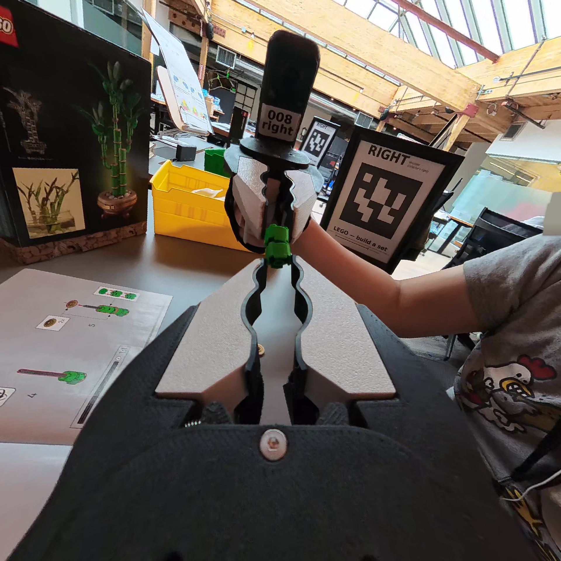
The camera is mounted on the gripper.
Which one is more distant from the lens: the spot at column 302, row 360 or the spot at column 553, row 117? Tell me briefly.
The spot at column 553, row 117.
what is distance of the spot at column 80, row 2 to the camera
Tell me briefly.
Around 4.400 m.
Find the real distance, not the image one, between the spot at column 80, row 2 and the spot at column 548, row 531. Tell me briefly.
approx 7.947 m
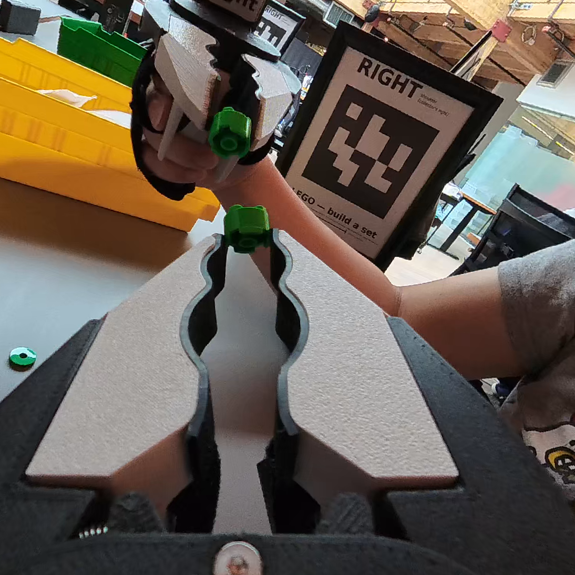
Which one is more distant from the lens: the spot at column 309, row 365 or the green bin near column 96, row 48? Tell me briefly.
The green bin near column 96, row 48.
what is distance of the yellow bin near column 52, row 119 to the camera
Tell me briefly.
Around 0.393 m.
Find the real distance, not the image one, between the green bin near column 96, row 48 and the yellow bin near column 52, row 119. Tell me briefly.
approx 0.403 m
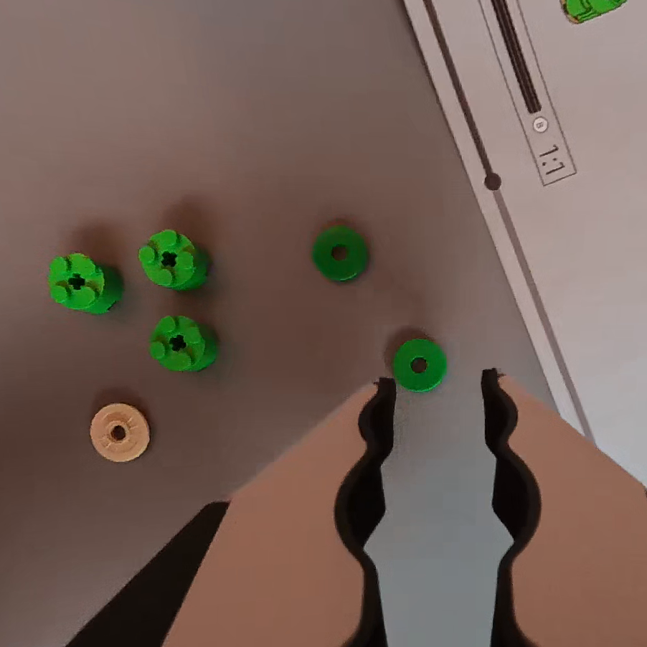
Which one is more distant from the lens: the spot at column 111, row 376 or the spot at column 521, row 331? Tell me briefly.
The spot at column 111, row 376.
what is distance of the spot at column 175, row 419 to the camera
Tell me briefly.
Around 0.188 m.
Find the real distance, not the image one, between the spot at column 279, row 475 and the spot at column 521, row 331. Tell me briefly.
approx 0.098 m
